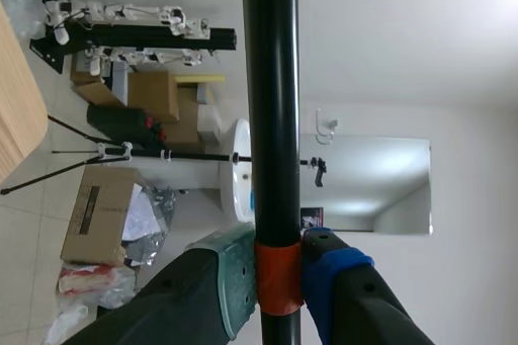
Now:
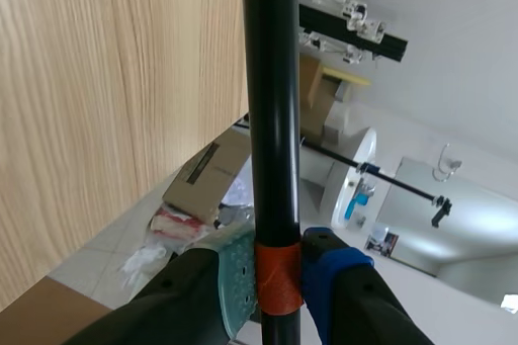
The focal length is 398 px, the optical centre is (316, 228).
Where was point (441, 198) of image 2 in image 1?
[314, 160]
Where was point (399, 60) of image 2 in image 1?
[234, 48]
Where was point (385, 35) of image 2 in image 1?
[212, 30]
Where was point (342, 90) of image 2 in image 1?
[202, 92]
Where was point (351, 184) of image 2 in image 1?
[245, 177]
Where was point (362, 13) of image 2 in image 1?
[180, 16]
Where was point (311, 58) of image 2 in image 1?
[157, 72]
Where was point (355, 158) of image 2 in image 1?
[234, 151]
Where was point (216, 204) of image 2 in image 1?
[117, 244]
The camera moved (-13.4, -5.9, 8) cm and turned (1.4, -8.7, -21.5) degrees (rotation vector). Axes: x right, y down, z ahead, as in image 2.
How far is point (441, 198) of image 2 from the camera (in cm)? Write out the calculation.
Same point in image 1: (314, 160)
Lens distortion: small
Without the rotation = (314, 160) rotated by (-1.4, 8.7, 21.5) degrees = (397, 184)
Shift in x = 397 - 441 = -44 px
Pixels from centre = 397 - 316 = 81 px
Depth = (focal length × move right - pixels from centre × move ahead) / shift = (398 × (-13.4) - 81 × 8) / (-44) = (-5333.2 - 648) / (-44) = -5981.2 / (-44) = 135.9 cm
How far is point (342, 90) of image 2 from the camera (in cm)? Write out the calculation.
Same point in image 1: (202, 92)
Lens distortion: small
Without the rotation = (202, 92) rotated by (-1.4, 8.7, 21.5) degrees = (318, 85)
Shift in x = 318 - 342 = -24 px
Pixels from centre = 318 - 316 = 2 px
Depth = (focal length × move right - pixels from centre × move ahead) / shift = (398 × (-13.4) - 2 × 8) / (-24) = (-5333.2 - 16) / (-24) = -5349.2 / (-24) = 222.9 cm
